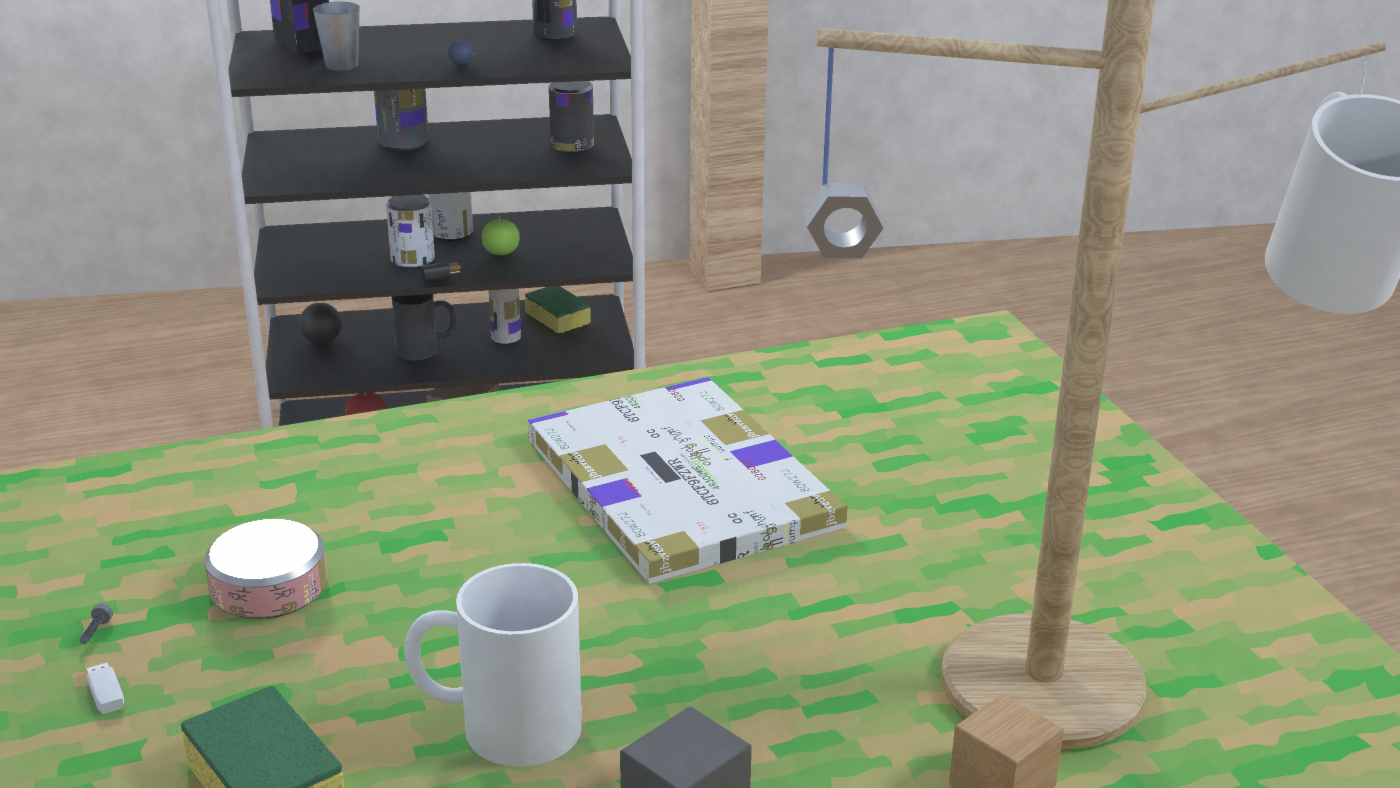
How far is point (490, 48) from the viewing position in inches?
113.79

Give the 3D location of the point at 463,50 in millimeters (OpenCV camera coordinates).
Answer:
(-373, -542, 2787)

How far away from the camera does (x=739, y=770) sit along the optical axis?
3.532ft

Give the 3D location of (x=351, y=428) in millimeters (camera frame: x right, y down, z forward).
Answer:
(-297, 29, 1503)

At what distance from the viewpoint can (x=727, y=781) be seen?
1071mm

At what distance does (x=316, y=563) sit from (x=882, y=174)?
2.762 meters

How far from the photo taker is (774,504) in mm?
1366

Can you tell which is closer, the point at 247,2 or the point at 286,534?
the point at 286,534

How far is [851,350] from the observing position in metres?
1.637

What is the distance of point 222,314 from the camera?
364.2 centimetres

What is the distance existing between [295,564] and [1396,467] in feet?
7.987

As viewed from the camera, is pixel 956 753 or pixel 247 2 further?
pixel 247 2

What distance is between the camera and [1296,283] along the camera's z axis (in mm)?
1024

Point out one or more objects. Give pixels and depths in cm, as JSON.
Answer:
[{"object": "mug", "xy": [1342, 209], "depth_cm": 97.5}, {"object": "box", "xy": [684, 478], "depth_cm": 139.8}]

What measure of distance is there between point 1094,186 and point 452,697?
1.701ft

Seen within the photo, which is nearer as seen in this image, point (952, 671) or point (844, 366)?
point (952, 671)

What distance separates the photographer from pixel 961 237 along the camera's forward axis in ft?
13.087

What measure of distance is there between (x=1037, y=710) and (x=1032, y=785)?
0.079 m
